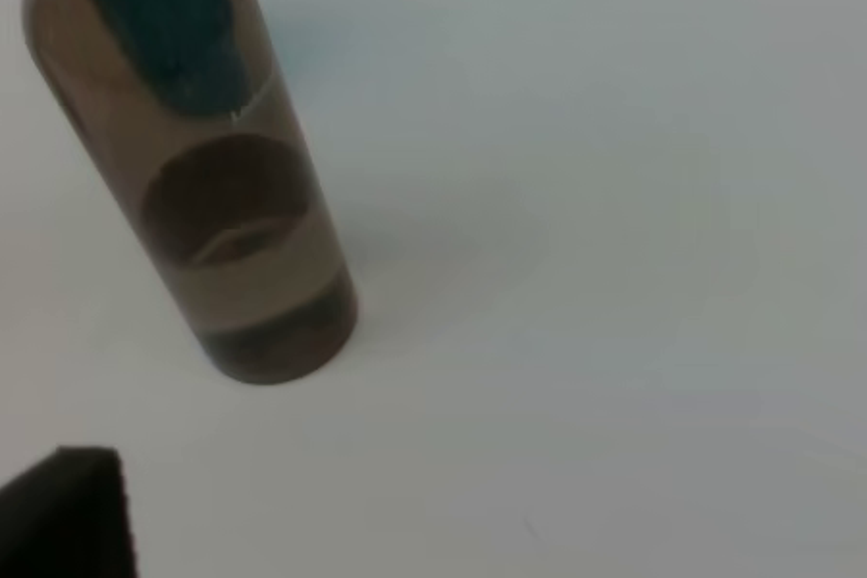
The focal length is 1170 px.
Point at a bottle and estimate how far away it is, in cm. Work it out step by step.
Position in the image: (185, 122)
Endpoints: (74, 126), (275, 56)
Apparent span = sqrt((275 - 74)^2 + (126 - 56)^2) = 213 px
Physical span ≈ 5.8 cm
Distance = focal length * physical span / apparent span = 1170 * 5.8 / 213 = 31.9 cm
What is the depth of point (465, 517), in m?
0.40
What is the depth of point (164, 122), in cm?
32.4
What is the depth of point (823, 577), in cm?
38.1
